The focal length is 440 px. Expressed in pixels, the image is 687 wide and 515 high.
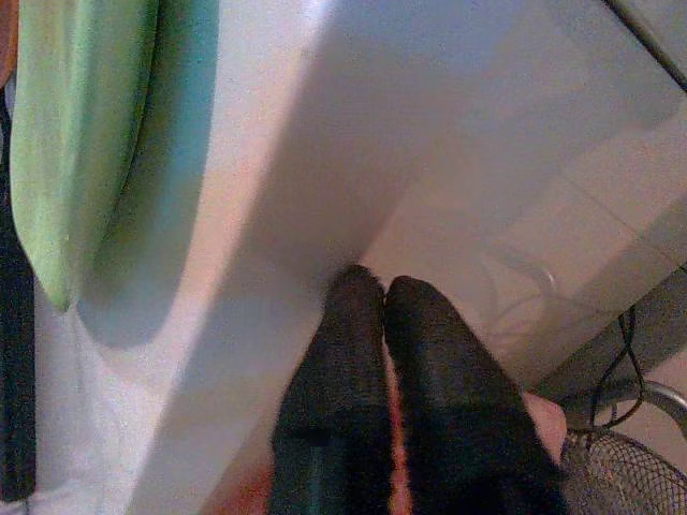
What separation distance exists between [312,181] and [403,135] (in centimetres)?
1.8

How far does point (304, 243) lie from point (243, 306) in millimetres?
21

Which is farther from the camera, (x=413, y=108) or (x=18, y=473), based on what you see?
(x=18, y=473)

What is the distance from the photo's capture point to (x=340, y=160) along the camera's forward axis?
76mm

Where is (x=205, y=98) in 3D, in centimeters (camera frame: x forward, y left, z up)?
(8.4, 2.8, 3.2)

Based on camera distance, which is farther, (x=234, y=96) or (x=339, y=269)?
(x=339, y=269)

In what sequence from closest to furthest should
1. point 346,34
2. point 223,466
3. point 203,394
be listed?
point 346,34 → point 203,394 → point 223,466

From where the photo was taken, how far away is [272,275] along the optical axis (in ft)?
0.299

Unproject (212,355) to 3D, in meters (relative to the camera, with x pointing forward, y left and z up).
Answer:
(0.106, 0.033, -0.023)

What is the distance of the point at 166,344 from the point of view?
4.50 inches

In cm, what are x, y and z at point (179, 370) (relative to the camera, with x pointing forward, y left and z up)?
(11.0, 4.3, -2.8)

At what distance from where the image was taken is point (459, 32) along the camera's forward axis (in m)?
0.067

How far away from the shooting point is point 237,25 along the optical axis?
0.074 m

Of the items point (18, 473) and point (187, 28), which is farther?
point (18, 473)

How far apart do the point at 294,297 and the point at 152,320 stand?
4.7 cm

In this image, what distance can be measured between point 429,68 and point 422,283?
39 mm

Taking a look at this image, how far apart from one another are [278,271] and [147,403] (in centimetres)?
7.9

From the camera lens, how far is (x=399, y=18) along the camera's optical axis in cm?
6.2

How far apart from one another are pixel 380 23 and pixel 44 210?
0.187 metres

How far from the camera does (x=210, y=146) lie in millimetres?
84

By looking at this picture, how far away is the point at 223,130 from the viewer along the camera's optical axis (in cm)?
8.1

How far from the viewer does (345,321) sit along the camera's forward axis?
0.073 metres

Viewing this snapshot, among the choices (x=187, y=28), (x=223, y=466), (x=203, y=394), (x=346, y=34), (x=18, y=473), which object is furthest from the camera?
(x=18, y=473)
